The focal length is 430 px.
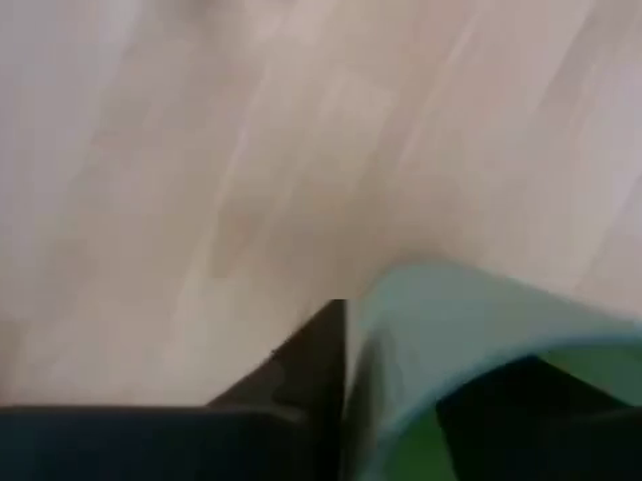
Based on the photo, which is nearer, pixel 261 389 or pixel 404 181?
pixel 261 389

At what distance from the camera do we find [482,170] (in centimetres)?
18.7

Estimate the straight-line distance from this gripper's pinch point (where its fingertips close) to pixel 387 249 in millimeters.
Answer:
82

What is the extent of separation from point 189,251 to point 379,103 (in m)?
0.10

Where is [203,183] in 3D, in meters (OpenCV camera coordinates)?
(-0.046, -0.023, 0.175)

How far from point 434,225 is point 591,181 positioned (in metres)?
0.08

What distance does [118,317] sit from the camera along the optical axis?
0.590 ft

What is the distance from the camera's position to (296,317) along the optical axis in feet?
0.62

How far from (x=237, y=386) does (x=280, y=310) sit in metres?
0.12

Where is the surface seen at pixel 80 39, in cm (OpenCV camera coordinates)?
(-8.8, -7.4, 16.1)

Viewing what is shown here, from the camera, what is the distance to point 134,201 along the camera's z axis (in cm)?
17.3

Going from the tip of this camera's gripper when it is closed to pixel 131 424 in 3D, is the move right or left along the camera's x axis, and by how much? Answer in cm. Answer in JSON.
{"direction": "left", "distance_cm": 3.0}

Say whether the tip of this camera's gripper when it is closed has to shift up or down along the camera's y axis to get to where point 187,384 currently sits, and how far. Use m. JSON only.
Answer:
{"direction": "down", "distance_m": 0.042}

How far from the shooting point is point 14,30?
0.16 metres

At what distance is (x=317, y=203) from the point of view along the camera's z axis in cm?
18.1

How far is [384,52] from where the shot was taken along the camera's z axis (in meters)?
0.17

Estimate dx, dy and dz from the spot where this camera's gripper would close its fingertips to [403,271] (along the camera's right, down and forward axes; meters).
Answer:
(0.021, -0.006, 0.078)

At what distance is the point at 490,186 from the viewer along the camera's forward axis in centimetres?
18.9

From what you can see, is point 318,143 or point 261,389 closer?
point 261,389

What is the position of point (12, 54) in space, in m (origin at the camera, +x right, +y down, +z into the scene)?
(-0.111, -0.067, 0.160)

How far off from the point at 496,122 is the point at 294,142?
0.287 feet

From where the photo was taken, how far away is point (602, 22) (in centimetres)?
18.1

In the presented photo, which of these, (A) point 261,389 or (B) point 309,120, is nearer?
(A) point 261,389

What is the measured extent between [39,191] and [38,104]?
0.03 metres

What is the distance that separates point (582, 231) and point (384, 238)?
0.10 metres
